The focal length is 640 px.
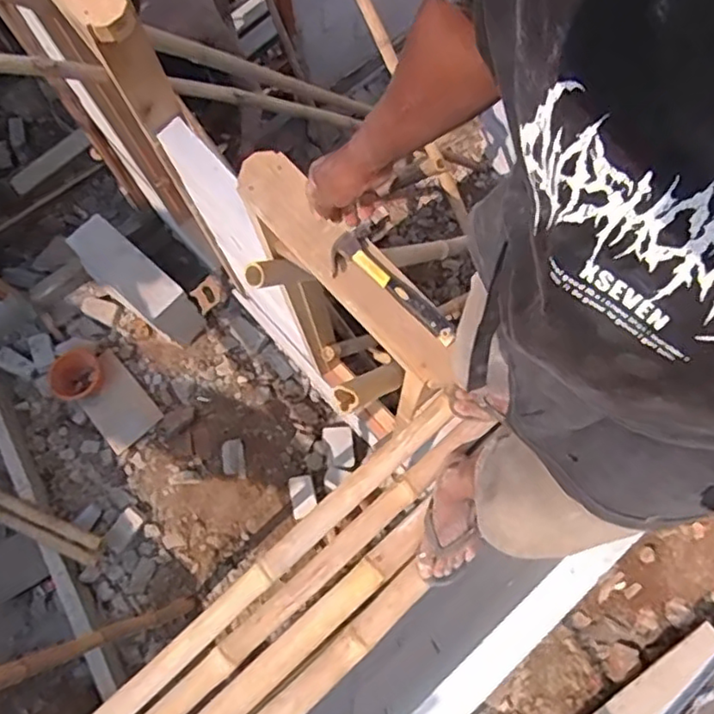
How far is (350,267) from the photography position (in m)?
1.104

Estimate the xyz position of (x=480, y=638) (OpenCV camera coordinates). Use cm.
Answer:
(25.1, 57.0, 130.3)

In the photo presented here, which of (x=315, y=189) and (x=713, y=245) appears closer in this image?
(x=713, y=245)

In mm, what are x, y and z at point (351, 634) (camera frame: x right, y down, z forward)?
(-10, 522, 1219)

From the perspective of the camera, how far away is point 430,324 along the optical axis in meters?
1.067

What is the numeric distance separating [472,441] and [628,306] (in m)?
1.094

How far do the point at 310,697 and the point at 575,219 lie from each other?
1.181 m

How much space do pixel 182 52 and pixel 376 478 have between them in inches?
63.57

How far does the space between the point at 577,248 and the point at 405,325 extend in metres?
0.800

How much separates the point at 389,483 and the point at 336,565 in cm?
19.6

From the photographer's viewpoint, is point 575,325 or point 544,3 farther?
point 575,325

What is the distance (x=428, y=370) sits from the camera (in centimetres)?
106.7

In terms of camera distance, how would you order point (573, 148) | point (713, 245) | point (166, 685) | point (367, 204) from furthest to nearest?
point (166, 685) → point (367, 204) → point (573, 148) → point (713, 245)

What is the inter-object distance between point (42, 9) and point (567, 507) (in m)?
1.684

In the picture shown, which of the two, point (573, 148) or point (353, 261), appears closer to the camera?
point (573, 148)

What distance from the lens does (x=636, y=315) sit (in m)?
0.279

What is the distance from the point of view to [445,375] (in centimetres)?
106.3

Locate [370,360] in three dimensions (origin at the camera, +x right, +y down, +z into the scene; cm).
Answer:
(6.2, 1.7, 291.3)

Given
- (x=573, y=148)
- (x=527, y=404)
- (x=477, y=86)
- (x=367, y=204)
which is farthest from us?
(x=367, y=204)

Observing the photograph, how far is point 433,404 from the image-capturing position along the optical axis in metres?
1.372

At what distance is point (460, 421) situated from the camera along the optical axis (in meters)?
1.368

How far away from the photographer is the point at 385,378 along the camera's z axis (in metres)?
1.307

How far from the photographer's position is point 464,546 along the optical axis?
4.045 feet
